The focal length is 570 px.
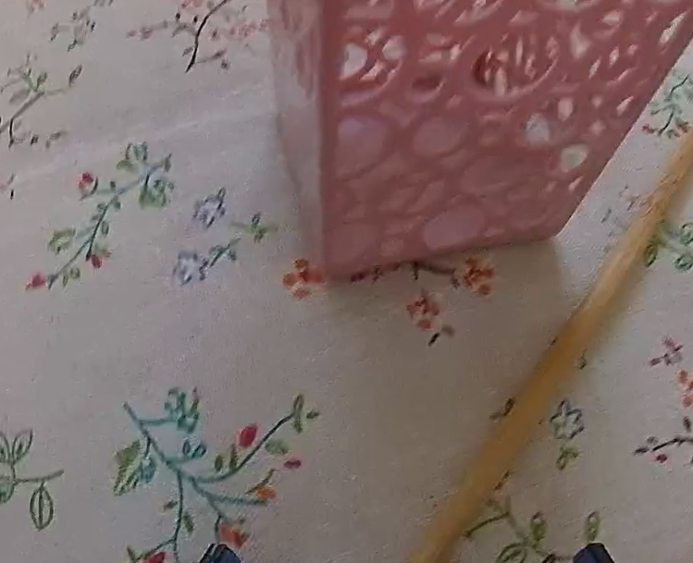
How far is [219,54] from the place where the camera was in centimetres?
18.6

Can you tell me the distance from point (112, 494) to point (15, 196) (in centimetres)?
10.1

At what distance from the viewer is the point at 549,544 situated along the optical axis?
0.120 meters

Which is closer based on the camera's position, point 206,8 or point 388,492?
point 388,492

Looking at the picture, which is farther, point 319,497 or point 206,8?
point 206,8

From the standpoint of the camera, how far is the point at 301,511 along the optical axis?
4.82 inches

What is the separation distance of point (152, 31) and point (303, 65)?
0.398 feet

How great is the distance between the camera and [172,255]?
151mm

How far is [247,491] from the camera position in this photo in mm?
124

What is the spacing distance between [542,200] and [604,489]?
0.248ft

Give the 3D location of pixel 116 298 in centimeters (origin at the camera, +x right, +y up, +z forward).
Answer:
(-6.2, -0.2, 14.5)

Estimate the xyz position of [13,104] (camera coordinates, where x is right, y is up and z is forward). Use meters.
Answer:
(-0.122, 0.072, 0.178)

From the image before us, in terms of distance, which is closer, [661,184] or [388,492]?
[388,492]

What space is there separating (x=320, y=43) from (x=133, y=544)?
0.112 m

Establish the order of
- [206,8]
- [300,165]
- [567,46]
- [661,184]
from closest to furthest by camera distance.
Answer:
[567,46]
[300,165]
[661,184]
[206,8]

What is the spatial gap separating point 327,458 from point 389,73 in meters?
0.085

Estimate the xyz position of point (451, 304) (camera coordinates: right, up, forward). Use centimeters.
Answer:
(2.7, -0.6, 14.8)

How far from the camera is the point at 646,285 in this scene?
0.154 m

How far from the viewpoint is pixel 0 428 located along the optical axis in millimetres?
128

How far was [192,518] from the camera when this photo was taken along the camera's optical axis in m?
0.121

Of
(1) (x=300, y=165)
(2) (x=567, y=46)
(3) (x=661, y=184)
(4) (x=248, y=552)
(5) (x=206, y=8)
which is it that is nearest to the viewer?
(2) (x=567, y=46)

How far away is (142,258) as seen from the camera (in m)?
0.151

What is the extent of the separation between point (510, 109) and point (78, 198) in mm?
124
